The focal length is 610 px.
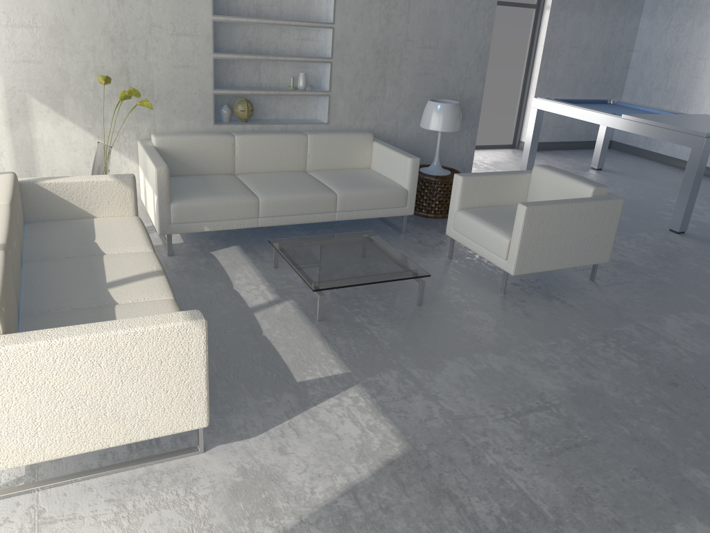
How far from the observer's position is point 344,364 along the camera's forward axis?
2947 millimetres

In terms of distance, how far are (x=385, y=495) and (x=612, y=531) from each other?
0.78 m

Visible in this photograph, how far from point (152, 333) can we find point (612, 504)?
67.6 inches

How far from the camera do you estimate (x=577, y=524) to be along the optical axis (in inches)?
83.2

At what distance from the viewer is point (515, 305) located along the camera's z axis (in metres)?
3.69

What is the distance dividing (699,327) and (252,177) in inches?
121

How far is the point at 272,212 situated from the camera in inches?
164

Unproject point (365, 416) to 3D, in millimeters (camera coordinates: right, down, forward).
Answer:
(42, 628, 2584)

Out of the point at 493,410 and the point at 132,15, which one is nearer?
the point at 493,410

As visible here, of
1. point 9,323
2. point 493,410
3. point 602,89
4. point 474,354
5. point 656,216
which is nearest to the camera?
point 9,323

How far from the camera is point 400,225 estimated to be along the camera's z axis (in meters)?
4.92

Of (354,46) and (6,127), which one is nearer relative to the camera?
(6,127)

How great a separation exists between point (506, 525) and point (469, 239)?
2.26 m

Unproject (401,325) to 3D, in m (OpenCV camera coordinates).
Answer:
(0.25, 0.32, 3.35)

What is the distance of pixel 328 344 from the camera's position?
311 cm

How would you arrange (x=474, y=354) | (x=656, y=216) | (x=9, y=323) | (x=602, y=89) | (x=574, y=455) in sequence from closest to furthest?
(x=9, y=323) → (x=574, y=455) → (x=474, y=354) → (x=656, y=216) → (x=602, y=89)

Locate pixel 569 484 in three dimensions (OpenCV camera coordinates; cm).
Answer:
(80, 81, 229)

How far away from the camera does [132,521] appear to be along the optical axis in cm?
198

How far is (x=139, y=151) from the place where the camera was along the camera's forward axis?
432 centimetres

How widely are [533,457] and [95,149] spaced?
3.53m

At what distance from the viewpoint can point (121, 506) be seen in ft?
6.67

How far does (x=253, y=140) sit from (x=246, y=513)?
10.1 feet

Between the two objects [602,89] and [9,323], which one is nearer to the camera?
[9,323]
